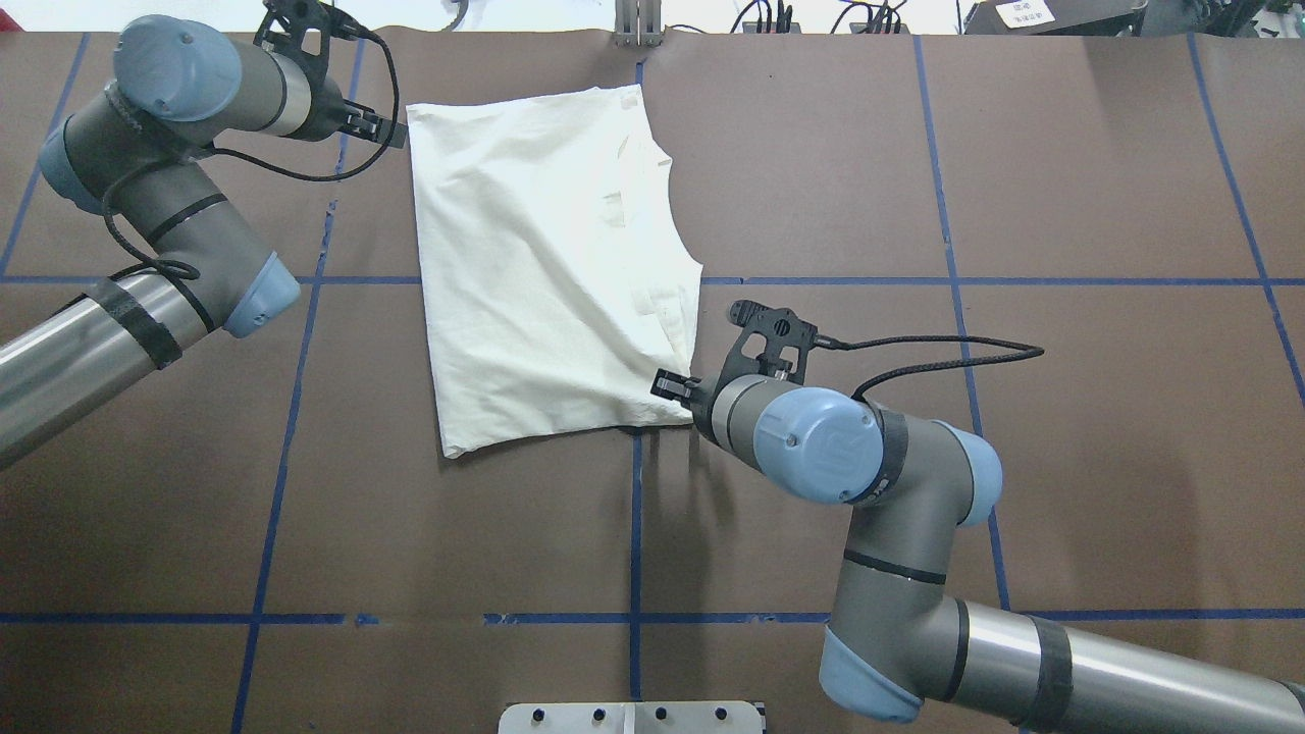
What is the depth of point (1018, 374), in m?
0.856
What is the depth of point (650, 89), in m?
1.001
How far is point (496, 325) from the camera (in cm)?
85.3
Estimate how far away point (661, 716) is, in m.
0.709
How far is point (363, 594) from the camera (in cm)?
76.2
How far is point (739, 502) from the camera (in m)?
0.798
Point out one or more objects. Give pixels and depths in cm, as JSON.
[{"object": "aluminium frame post", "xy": [636, 22], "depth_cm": 99.0}]
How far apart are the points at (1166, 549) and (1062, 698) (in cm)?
42.4
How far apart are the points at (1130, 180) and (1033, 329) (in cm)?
27.7
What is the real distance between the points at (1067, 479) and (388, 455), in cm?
77.9
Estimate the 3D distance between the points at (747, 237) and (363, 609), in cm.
62.9
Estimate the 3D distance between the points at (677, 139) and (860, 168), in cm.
25.3
